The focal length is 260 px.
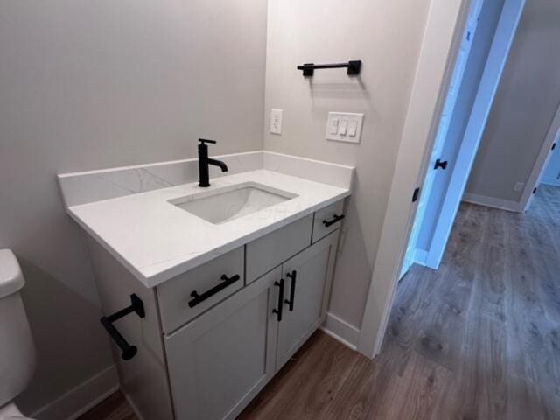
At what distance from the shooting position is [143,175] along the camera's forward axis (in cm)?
104

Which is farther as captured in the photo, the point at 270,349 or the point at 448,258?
the point at 448,258

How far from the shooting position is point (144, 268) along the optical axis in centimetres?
57

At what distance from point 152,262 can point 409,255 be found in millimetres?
2072

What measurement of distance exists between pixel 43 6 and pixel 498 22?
248cm

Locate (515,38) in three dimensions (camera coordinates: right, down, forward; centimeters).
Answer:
(293, -214, 326)

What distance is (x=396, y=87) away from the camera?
103cm

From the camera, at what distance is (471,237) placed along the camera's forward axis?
2844 mm

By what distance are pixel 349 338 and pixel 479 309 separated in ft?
3.38

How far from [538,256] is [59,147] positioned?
12.0 feet

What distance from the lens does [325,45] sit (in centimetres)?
116

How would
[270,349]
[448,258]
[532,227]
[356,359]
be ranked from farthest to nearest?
[532,227]
[448,258]
[356,359]
[270,349]

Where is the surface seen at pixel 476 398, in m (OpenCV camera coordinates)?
(0.93, 0.89, 1.24)

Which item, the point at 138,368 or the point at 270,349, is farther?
the point at 270,349

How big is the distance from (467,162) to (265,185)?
161cm

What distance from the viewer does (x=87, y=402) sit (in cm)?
112

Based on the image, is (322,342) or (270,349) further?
(322,342)

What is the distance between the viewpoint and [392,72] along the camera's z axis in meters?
1.03

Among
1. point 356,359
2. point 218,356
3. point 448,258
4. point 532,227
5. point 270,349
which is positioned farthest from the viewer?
point 532,227

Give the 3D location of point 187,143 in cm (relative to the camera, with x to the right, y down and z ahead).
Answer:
(-41, -30, 116)

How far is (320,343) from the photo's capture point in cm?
149

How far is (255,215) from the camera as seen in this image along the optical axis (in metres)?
0.88

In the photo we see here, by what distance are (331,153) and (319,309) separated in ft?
2.76
